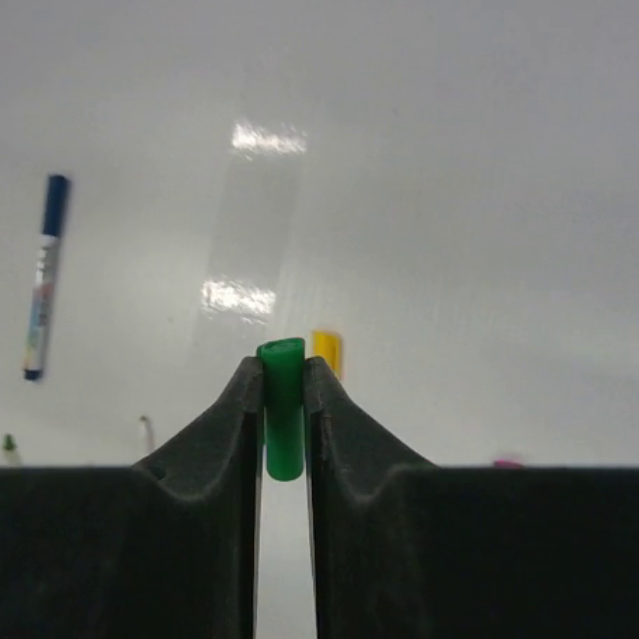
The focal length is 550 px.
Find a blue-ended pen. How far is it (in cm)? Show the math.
Pixel: (59, 186)
Endpoints: (32, 380), (59, 175)
Apparent span = √((59 − 32)² + (380 − 175)²) = 207 px
Actual span ≈ 14.1 cm
Distance from the camera = focal length × actual span ÷ apparent span = 550 × 14.1 ÷ 207 = 37.5 cm
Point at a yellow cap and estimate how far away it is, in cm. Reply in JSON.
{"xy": [327, 343], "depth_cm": 30.7}
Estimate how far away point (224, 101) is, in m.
0.34
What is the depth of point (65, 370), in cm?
37.4
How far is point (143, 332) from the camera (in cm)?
35.5
